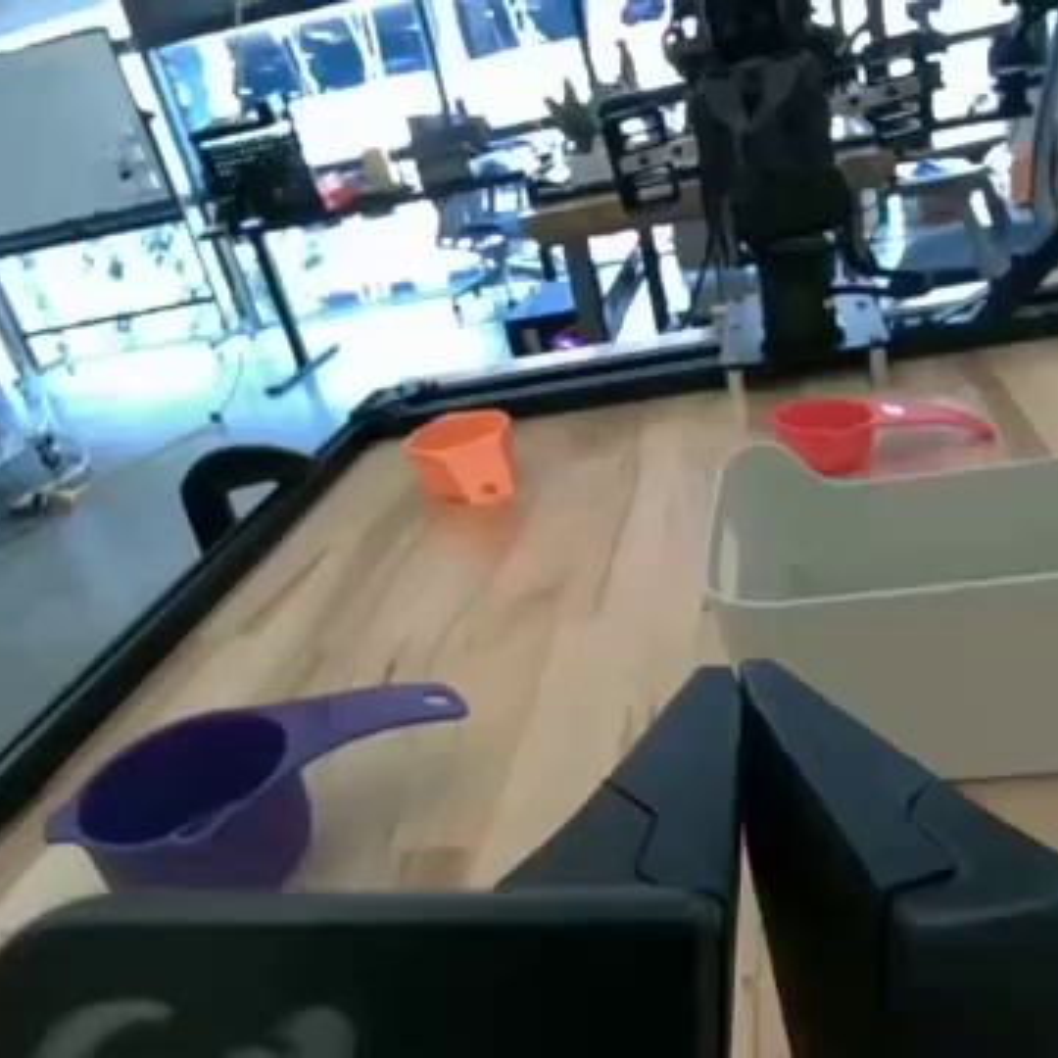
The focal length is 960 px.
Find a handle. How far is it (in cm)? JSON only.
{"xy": [324, 721], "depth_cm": 35.5}
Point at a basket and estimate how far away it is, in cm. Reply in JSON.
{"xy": [1050, 612], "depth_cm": 28.2}
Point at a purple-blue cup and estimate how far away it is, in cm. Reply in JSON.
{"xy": [218, 765], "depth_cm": 36.7}
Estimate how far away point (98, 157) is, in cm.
323.2
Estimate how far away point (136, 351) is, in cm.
371.0
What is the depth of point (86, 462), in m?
3.699
